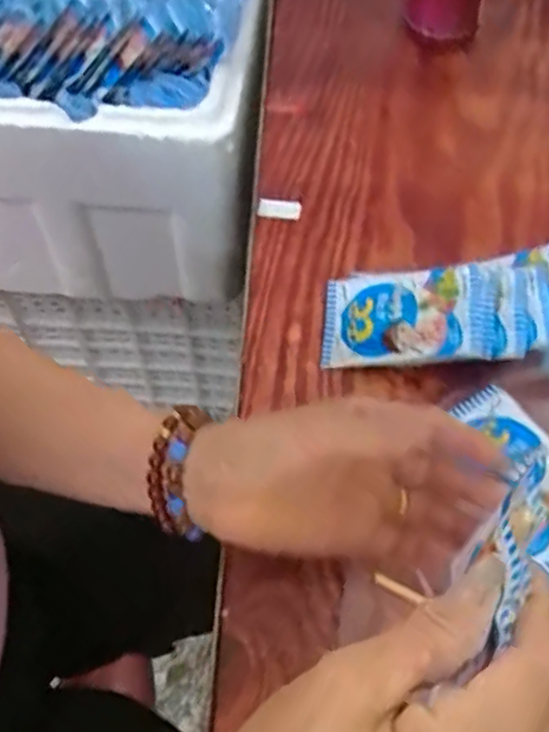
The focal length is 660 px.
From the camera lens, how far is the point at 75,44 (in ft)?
1.916

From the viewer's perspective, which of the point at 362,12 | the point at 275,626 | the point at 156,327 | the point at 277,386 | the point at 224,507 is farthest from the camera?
the point at 156,327

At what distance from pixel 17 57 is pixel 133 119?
0.145 metres

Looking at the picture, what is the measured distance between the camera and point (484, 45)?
64.8 centimetres

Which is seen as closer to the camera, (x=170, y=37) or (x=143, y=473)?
(x=143, y=473)

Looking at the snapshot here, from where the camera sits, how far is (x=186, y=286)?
2.226 feet

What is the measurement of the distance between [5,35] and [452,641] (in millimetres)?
596

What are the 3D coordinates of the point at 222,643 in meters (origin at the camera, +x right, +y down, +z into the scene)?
(-0.026, 0.144, 0.350)

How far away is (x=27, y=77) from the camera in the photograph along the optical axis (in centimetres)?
60.3

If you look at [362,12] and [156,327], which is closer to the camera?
[362,12]

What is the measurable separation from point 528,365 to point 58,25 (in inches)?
19.23

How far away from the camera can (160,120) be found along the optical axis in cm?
51.8

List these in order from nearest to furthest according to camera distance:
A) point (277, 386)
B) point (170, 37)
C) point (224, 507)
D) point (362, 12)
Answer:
point (224, 507) < point (277, 386) < point (170, 37) < point (362, 12)

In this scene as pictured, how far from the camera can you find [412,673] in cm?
19.5

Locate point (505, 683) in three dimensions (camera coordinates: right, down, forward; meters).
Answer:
(0.064, 0.088, 0.184)

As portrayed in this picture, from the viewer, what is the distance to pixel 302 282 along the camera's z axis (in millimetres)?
472

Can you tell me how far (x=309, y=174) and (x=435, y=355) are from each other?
0.657 ft

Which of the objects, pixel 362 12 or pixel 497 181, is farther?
pixel 362 12

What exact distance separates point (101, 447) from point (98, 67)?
39.7cm

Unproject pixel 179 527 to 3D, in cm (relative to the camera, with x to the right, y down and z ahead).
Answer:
(-4.7, 8.1, 34.0)

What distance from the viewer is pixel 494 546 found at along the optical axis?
21.8cm

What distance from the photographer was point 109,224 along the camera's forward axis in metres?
0.617

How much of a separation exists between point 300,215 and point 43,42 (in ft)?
0.951
